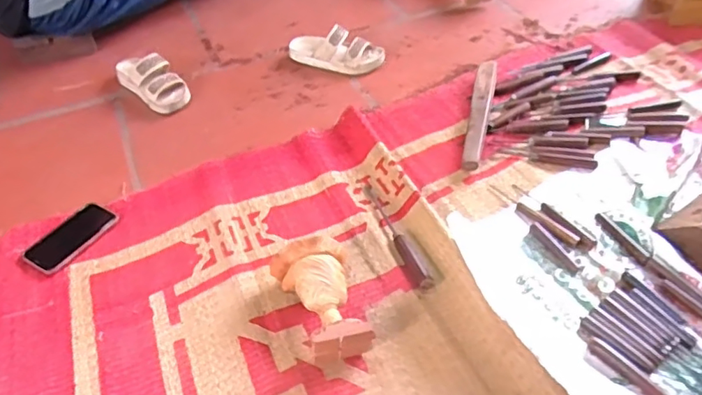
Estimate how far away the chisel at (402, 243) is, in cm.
92.6
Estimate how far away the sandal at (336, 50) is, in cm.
127.6
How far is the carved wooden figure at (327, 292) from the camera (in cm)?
80.3
